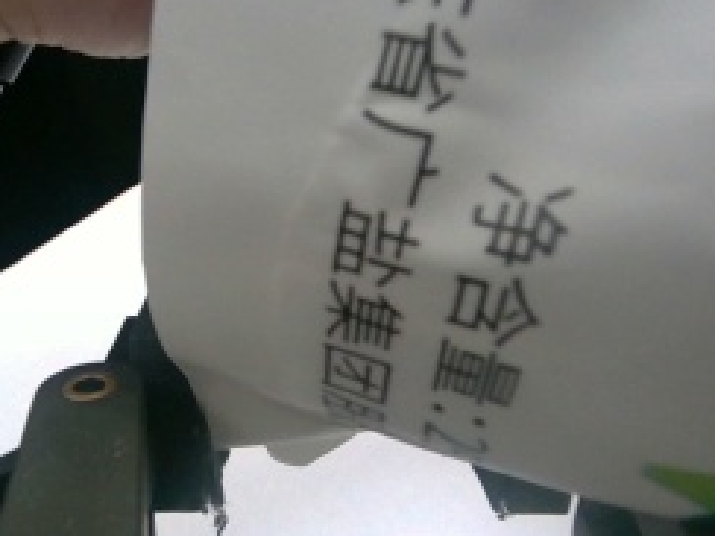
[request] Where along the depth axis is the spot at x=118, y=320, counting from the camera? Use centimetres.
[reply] approximately 36.0 centimetres
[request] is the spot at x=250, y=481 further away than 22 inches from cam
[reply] no
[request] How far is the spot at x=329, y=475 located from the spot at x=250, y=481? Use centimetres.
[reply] approximately 3.2 centimetres
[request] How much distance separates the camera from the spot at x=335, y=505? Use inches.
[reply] approximately 9.5 inches
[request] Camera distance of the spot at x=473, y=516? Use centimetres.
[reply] approximately 23.3 centimetres
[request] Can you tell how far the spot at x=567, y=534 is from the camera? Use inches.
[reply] approximately 8.9 inches
